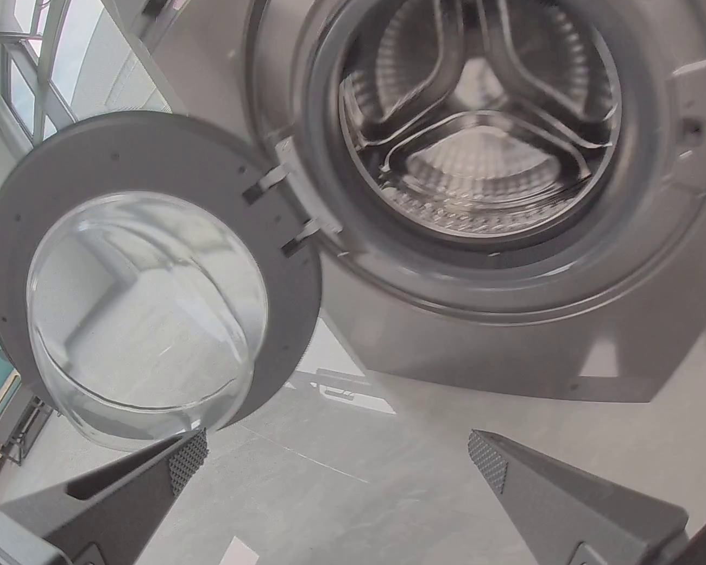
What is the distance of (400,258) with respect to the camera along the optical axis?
35.9cm

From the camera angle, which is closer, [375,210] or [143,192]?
[143,192]

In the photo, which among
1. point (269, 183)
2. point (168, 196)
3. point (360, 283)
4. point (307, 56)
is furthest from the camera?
point (360, 283)

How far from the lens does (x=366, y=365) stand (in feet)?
2.071

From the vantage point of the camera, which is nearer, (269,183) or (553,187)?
(269,183)

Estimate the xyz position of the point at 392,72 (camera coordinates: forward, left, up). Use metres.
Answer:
(0.428, -0.074, 0.365)

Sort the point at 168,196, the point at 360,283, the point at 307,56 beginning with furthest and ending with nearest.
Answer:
the point at 360,283 → the point at 168,196 → the point at 307,56

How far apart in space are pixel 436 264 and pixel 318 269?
14.8 cm

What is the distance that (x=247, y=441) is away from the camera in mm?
660

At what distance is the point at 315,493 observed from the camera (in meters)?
0.498

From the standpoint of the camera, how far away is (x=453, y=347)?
439 millimetres

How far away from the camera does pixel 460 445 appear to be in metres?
0.468

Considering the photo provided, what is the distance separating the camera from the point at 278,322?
1.182 feet

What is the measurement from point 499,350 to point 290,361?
1.013 feet

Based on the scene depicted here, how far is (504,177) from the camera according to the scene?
483mm

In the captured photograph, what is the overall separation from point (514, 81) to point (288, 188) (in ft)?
1.290

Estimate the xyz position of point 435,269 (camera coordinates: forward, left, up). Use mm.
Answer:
(349, -103, 17)

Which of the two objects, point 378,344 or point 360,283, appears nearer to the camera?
point 360,283

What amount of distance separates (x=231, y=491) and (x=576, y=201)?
0.866m

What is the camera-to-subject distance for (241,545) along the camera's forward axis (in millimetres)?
443

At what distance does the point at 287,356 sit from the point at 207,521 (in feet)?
1.835

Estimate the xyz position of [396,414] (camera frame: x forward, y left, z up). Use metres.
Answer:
(0.572, -0.095, -0.280)

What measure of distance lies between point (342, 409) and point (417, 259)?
0.440m
